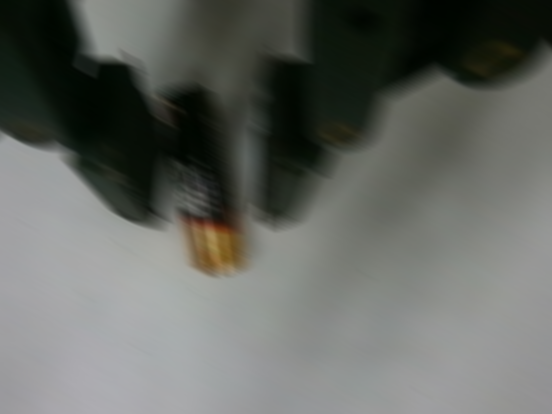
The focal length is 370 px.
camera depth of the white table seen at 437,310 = 11.8 centimetres.
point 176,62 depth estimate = 10.5 centimetres.
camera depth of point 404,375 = 11.9 centimetres.
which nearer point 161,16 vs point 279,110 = Point 279,110.
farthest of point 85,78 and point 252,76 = Point 252,76.
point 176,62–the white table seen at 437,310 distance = 10.7 centimetres.
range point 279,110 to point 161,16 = 5.9 centimetres.
